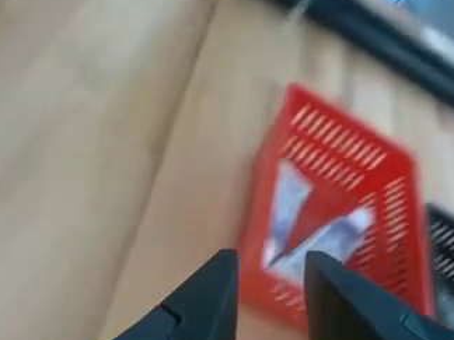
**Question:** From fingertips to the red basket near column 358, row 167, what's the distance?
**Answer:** 251 mm

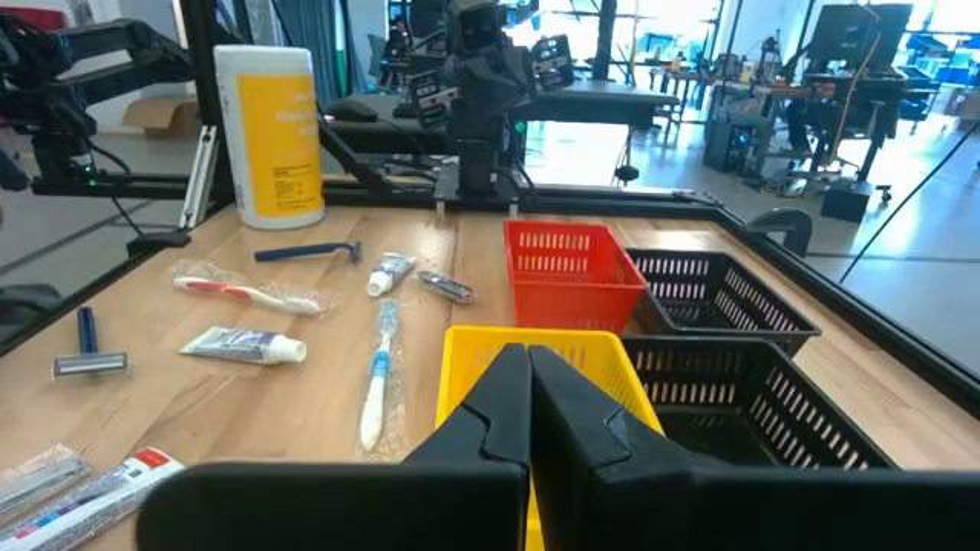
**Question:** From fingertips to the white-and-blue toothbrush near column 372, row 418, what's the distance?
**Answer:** 244 mm

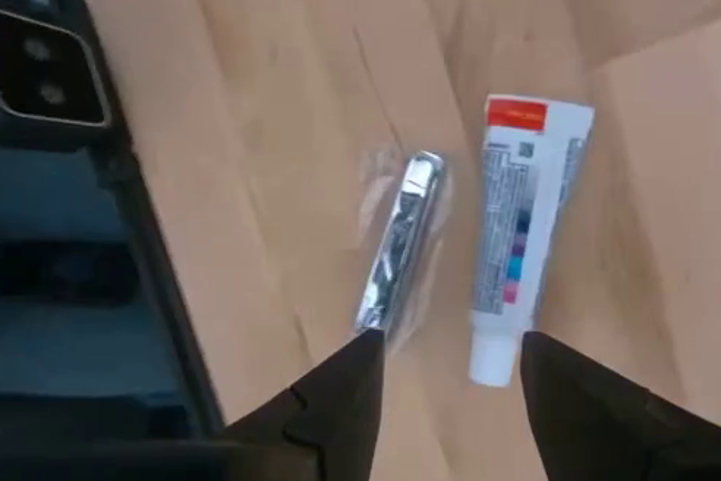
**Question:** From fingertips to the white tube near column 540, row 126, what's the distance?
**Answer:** 92 mm

